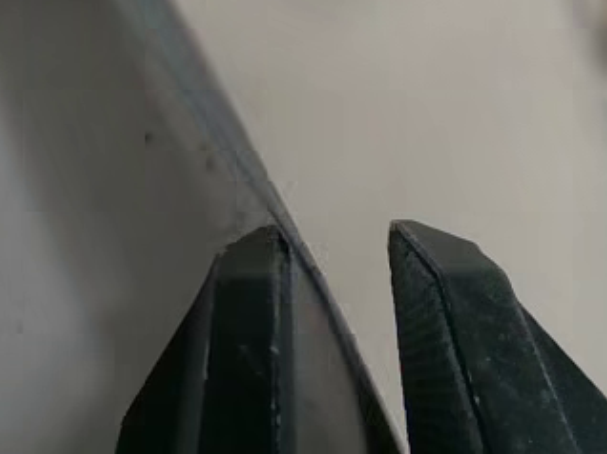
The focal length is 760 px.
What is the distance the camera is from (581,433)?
0.066 m

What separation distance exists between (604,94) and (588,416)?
0.101 meters

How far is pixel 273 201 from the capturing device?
0.362 ft

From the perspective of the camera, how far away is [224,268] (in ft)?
0.274

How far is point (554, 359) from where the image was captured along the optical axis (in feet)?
0.235

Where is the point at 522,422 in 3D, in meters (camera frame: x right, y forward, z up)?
(0.019, 0.065, -0.016)

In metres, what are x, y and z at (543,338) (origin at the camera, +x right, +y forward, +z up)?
(0.023, 0.074, -0.011)

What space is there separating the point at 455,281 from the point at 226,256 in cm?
2.5

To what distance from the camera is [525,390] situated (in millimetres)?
68

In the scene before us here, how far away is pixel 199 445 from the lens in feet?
0.212

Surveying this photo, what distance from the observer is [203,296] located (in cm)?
8.0

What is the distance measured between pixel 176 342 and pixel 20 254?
0.052 m

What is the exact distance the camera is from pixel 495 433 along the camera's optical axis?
64 mm

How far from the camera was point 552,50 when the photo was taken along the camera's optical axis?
15.5 centimetres

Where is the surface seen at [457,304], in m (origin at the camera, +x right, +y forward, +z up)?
(0.015, 0.076, -0.008)

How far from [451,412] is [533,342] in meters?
0.011
